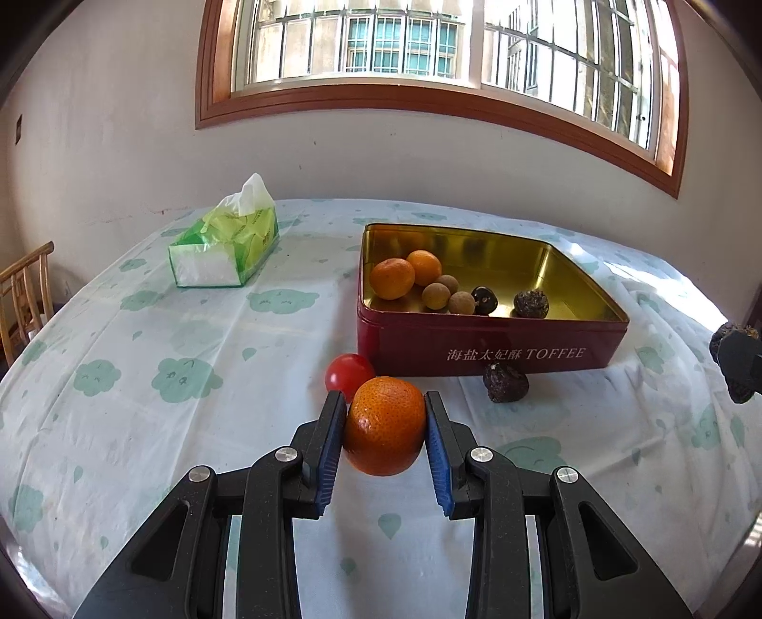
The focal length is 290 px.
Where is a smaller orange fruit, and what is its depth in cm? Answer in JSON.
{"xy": [393, 278], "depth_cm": 25.8}
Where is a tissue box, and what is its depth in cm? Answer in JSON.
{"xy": [223, 248], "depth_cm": 25.9}
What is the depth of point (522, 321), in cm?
17.6
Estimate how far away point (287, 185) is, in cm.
68.8
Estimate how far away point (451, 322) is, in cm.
17.5
